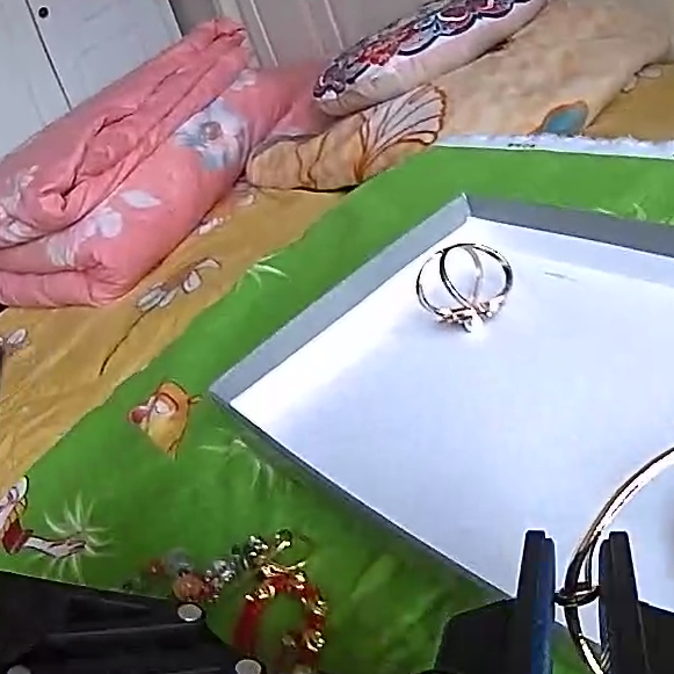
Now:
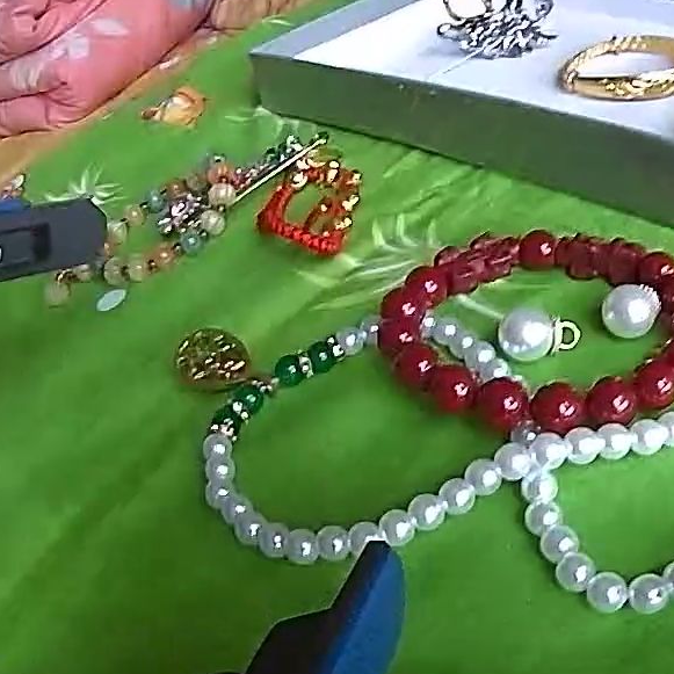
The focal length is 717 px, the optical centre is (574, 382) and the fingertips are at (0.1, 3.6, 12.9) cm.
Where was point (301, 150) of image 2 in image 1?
[265, 550]
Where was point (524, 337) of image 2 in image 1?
out of view
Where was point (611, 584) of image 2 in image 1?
out of view
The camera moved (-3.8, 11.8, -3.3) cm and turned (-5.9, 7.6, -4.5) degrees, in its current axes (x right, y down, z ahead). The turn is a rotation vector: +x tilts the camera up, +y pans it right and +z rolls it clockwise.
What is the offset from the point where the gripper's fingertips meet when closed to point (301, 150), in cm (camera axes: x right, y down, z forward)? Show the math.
Same point in image 1: (265, 550)
Lens distortion: too large to triangulate
Depth by eye ~ 25.6 cm
Right of the camera ~ -10.7 cm
Down from the camera ~ -9.1 cm
Offset = (right, down, depth) - fingertips = (-10.7, -9.1, 25.6) - (0.1, 3.6, 12.9) = (-10.8, -12.7, 12.7) cm
Between the fingers? no
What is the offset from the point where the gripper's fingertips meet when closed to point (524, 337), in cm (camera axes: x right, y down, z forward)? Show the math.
Same point in image 1: out of view, so can't triangulate
Depth by eye ~ 17.8 cm
Right of the camera = (x - centre x) * depth / focal length = (524 - 574) * 17.8 / 717 = -1.2 cm
Down from the camera = (y - centre y) * depth / focal length = (337 - 382) * 17.8 / 717 = -1.1 cm
Offset = (right, down, depth) - fingertips = (-1.2, -1.1, 17.8) - (0.1, 3.6, 12.9) = (-1.3, -4.7, 4.9) cm
Between the fingers? no
